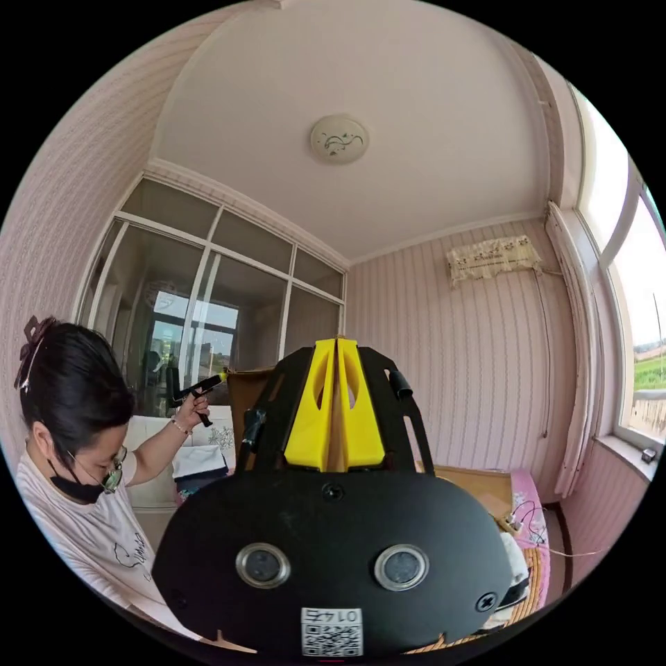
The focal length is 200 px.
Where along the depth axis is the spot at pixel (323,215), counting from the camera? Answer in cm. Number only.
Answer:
208
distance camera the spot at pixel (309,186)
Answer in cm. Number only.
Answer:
167
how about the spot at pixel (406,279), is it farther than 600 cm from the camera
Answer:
No
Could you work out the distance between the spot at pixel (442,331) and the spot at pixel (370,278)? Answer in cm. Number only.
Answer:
127
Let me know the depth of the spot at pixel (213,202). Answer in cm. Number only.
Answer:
157
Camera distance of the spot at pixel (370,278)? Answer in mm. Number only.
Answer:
2631
